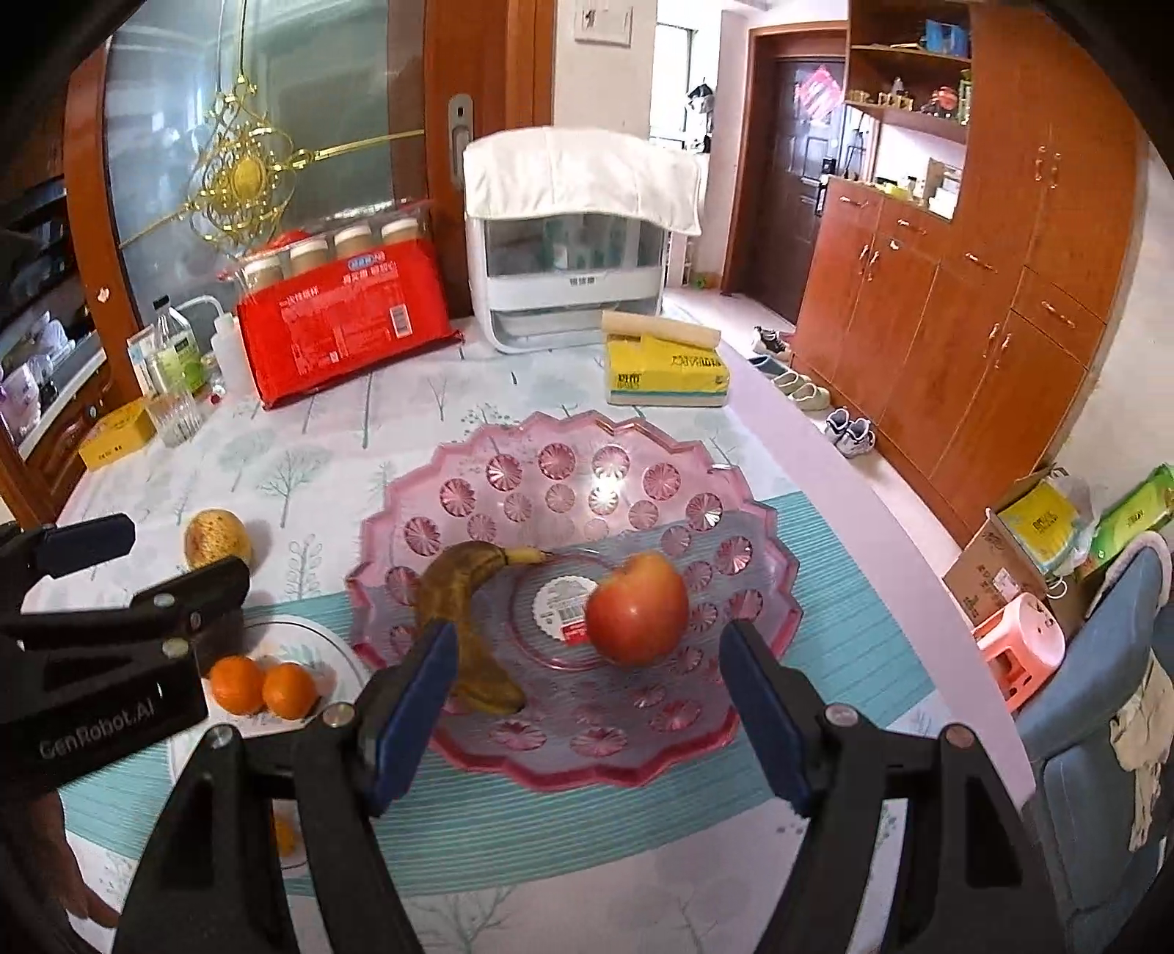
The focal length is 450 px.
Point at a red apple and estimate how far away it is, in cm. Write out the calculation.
Pixel: (637, 610)
Edges: (593, 645), (684, 581)
Apparent span = √((684 - 593)² + (645 - 581)²) = 111 px
Physical span ≈ 6.4 cm
Distance = focal length × physical span / apparent span = 450 × 6.4 / 111 = 25.9 cm
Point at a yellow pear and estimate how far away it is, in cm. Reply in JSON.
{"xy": [215, 538], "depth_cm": 27.5}
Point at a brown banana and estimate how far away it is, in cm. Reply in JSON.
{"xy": [454, 594], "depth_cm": 24.9}
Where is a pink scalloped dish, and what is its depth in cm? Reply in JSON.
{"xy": [579, 448], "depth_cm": 35.9}
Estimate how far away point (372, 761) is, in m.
0.059
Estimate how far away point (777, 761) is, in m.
0.066
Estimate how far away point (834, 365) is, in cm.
182.8
